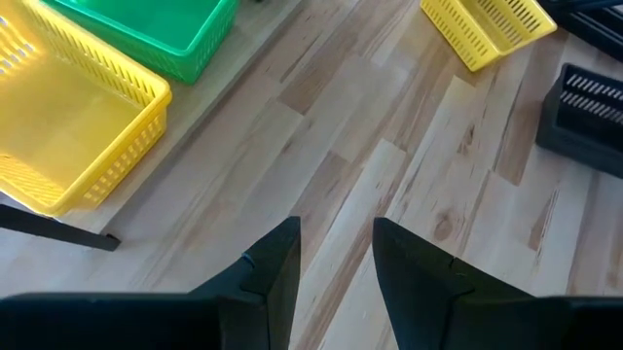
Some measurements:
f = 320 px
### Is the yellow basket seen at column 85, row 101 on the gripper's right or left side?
Left.

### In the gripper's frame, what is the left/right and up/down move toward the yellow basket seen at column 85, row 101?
Left 8.1 in, up 1.0 in.

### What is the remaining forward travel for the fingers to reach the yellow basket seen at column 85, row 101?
6.8 in.

